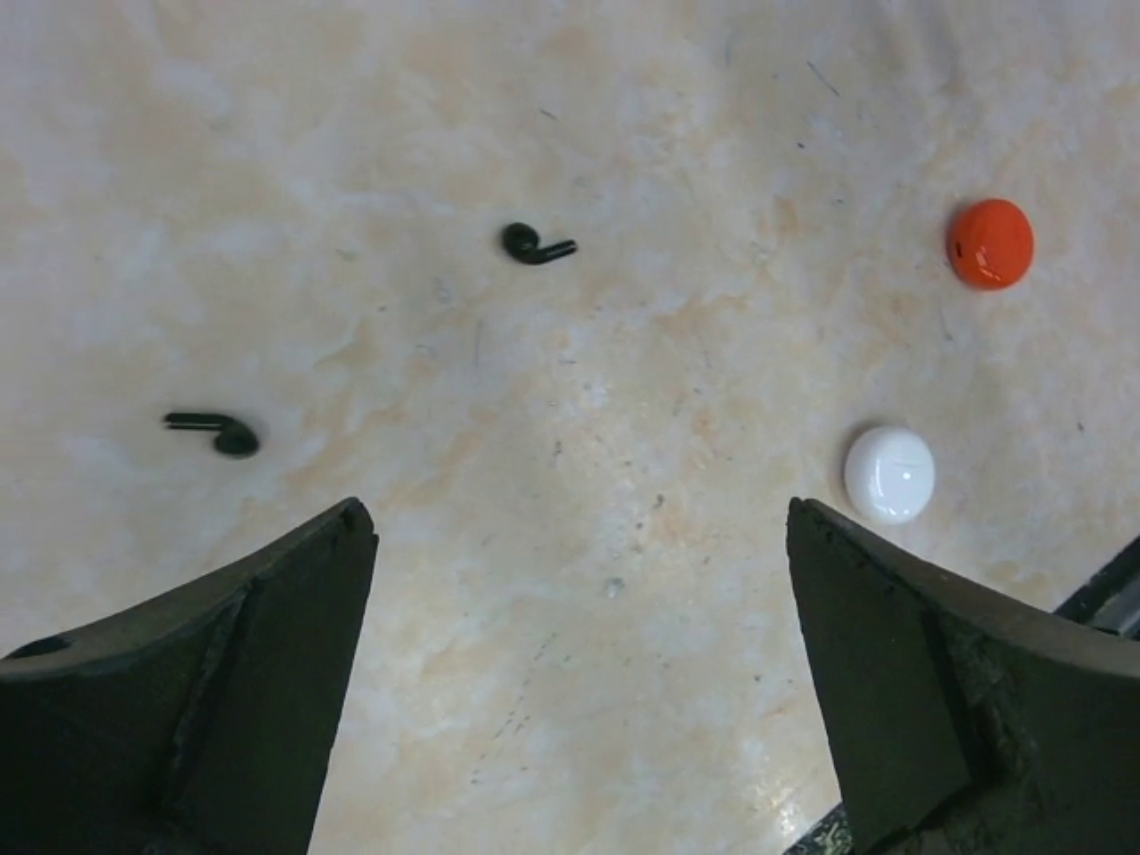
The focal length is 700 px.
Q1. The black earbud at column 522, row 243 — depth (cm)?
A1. 28.7 centimetres

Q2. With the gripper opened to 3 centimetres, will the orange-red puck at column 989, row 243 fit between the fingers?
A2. no

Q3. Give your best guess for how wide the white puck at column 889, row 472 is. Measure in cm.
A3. 4.6 centimetres

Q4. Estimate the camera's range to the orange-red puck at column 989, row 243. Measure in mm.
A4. 365 millimetres

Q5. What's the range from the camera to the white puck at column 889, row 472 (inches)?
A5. 13.3 inches

